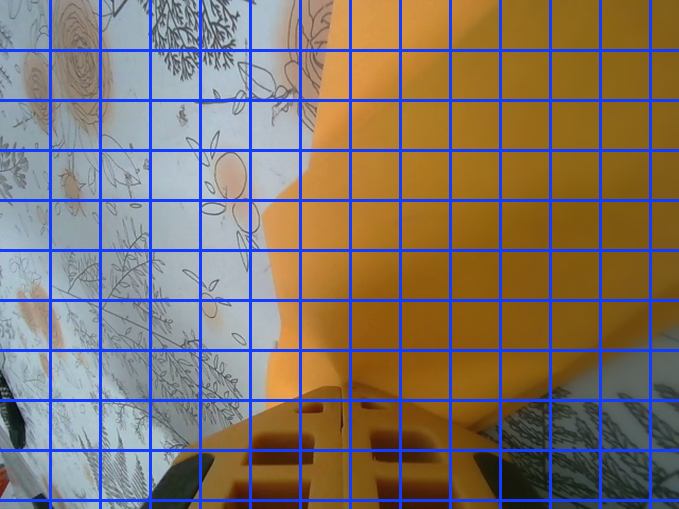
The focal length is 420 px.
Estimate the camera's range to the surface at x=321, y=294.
3.4 inches
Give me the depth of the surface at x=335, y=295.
3.3 inches
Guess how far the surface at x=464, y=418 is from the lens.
2.9 inches
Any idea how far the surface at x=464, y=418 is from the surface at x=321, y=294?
1.4 inches
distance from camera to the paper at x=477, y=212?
2.4 inches
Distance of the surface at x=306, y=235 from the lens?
3.4 inches
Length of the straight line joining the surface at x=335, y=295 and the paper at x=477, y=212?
1.3 inches
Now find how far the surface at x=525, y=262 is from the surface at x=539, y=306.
0.3 inches
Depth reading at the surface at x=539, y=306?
2.3 inches
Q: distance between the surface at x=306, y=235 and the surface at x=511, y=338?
1.7 inches
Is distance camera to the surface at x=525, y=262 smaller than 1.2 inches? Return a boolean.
False
